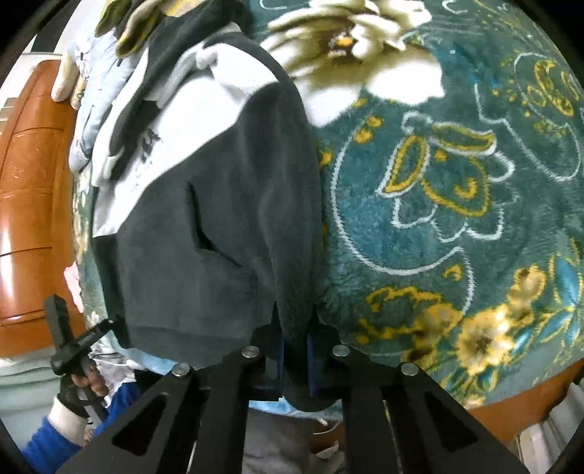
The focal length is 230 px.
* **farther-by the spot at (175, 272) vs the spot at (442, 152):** 0.07m.
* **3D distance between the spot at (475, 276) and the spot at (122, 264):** 0.33m.
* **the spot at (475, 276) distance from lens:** 0.09m.
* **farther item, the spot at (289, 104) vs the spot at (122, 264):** The spot at (122, 264).
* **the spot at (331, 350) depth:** 0.08m.
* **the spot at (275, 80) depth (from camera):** 0.11m.
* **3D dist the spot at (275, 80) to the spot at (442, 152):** 0.10m.
